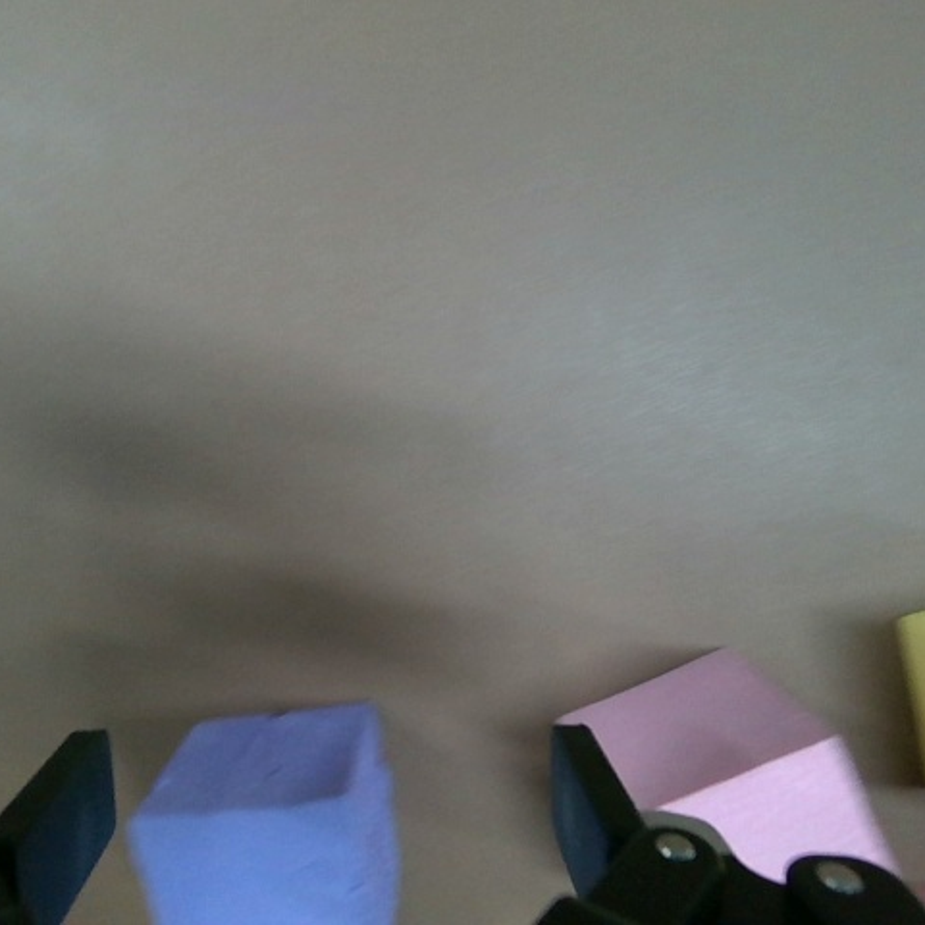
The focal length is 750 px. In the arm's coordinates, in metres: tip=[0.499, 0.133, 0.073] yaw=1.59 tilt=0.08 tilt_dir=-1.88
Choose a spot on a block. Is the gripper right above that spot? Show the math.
Block: pixel (264, 823)
Going straight down, the gripper lands at: (364, 629)
Gap right in the picture ≈ -0.019 m
Gap up in the picture ≈ -0.029 m
Picture right, in the arm's axes = (cos(yaw), sin(yaw)) = (cos(1.59), sin(1.59)) = (-0.019, 1.000)
Picture up, in the arm's axes = (-sin(yaw), cos(yaw)) = (-1.000, -0.019)
Move = gap right · picture right + gap up · picture up = -0.019 · (-0.019, 1.000) + (-0.029) · (-1.000, -0.019) = (0.029, -0.018) m
New position = tip + move = (0.499, 0.133) + (0.029, -0.018) = (0.528, 0.115) m
Length of the move = √(0.029² + (-0.018)²) = 0.034 m
Lined up (within 0.02 m)? 0.034 ≥ 0.02, so no
